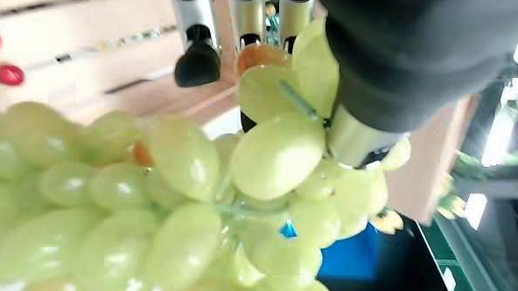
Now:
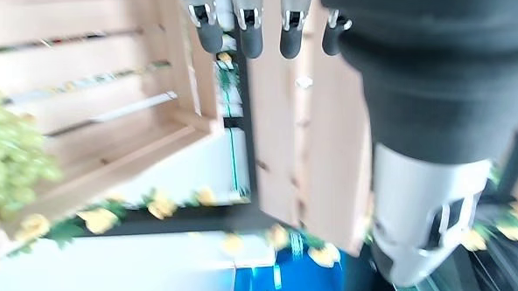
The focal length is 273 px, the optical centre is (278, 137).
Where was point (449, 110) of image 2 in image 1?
on the gripper
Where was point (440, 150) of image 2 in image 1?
on the gripper
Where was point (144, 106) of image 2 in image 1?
hidden
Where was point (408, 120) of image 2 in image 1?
on the gripper
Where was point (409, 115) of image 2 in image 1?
on the gripper
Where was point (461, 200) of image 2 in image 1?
on the gripper
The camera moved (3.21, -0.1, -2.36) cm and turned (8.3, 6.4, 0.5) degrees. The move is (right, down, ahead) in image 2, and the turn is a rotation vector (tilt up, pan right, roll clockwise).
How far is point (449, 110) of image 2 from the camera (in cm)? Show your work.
Match in image 1: it moves with the camera, so can't triangulate
Depth by eye ≈ 6.0 cm
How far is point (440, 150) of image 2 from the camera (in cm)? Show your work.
Match in image 1: it moves with the camera, so can't triangulate
Depth by eye ≈ 6.6 cm
